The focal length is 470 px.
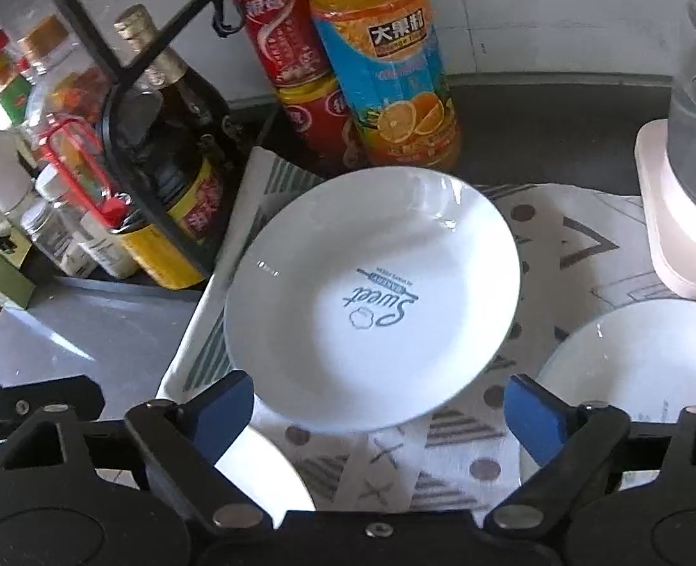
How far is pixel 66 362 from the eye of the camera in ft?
1.440

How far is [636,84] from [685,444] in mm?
375

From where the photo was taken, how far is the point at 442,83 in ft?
1.078

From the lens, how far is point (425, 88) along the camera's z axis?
322 millimetres

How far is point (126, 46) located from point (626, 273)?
40.1 centimetres

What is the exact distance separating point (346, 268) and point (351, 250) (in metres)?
0.015

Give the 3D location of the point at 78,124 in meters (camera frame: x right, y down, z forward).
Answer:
(-0.188, -0.106, 0.277)

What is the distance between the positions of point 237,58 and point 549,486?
1.478ft

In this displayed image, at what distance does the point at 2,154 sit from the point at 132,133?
0.249 metres

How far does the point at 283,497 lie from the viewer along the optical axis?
0.889ft

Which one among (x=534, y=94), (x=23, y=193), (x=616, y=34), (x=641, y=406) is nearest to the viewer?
(x=641, y=406)

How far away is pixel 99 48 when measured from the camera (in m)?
0.231

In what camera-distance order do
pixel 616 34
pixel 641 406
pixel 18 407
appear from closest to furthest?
pixel 18 407
pixel 641 406
pixel 616 34

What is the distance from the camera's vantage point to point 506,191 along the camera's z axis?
356mm

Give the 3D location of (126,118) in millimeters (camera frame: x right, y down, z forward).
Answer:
(-154, -110, 289)

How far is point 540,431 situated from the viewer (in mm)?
101

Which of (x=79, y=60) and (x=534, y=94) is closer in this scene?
(x=79, y=60)

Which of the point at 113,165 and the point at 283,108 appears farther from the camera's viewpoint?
the point at 283,108

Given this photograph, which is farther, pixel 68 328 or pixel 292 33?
pixel 68 328

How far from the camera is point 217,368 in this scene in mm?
363

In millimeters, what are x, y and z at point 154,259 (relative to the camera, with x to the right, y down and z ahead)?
(-155, -18, 360)

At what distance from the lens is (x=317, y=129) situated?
393 millimetres

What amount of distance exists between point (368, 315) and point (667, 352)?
208 millimetres
